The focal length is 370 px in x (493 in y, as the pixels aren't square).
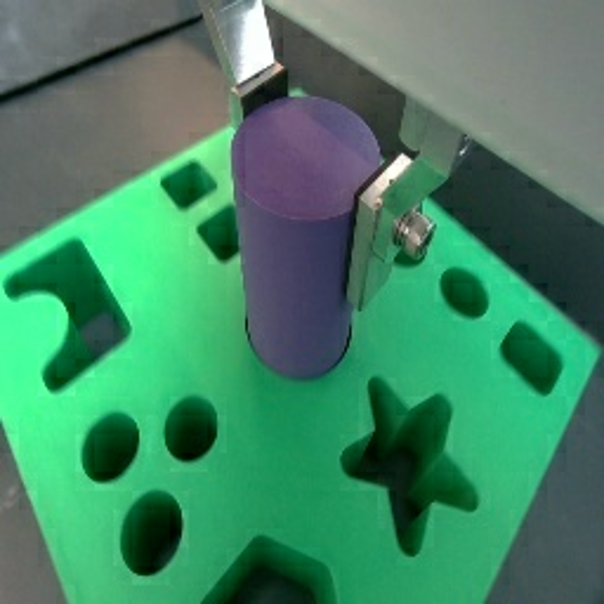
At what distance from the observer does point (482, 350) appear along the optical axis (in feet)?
0.594

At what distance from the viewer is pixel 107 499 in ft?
0.448

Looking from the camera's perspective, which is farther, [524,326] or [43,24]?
[43,24]

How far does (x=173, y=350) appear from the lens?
168 mm

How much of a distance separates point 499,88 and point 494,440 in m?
0.131

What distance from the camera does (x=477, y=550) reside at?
0.454 feet

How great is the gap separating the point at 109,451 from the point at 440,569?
14.1 centimetres

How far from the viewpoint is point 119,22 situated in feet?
1.217

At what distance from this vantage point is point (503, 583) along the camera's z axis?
18.0 cm

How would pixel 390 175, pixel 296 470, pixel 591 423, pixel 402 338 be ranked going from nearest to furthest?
pixel 390 175 → pixel 296 470 → pixel 402 338 → pixel 591 423

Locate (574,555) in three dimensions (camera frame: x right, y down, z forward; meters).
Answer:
(0.143, 0.098, 0.188)

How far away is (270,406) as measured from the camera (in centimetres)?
15.9

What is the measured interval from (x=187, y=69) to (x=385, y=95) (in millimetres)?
200

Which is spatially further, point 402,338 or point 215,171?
point 215,171

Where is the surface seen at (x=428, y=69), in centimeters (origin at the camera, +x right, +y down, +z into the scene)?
(2.6, -3.4, 7.2)

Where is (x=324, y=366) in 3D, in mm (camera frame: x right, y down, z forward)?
(13, 22, 163)

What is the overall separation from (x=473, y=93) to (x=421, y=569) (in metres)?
0.123

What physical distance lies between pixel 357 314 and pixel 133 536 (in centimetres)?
12.2

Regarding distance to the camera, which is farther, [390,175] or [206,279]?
[206,279]

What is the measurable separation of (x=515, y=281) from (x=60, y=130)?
355mm

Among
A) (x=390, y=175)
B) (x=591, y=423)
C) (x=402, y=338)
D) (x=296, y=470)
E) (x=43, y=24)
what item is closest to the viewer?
(x=390, y=175)

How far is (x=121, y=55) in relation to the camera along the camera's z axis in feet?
1.225

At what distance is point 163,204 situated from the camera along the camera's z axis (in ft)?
0.690
